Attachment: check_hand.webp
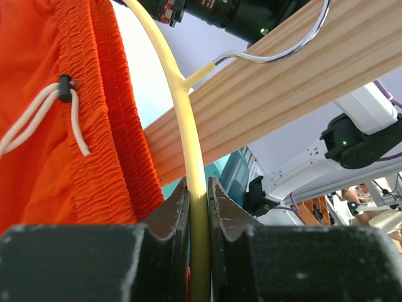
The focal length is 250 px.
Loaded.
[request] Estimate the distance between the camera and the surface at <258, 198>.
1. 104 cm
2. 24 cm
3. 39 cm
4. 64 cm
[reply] 4.
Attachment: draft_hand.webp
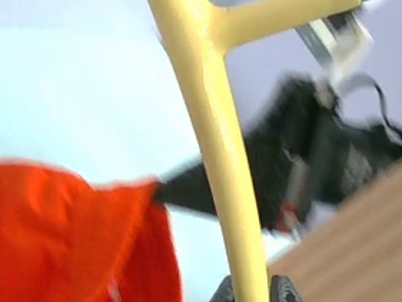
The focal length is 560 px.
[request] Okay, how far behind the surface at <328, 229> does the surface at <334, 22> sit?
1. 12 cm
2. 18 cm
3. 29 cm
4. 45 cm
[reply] 2.
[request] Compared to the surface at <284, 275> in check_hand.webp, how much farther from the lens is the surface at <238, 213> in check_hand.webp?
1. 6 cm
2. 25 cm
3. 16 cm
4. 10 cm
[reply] 1.
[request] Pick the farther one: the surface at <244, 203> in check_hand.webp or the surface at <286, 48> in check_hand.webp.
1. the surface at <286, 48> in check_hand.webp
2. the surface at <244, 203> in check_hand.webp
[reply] 2.
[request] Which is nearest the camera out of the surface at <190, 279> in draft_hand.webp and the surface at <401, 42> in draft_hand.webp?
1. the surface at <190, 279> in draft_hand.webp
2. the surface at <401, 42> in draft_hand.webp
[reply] 1.
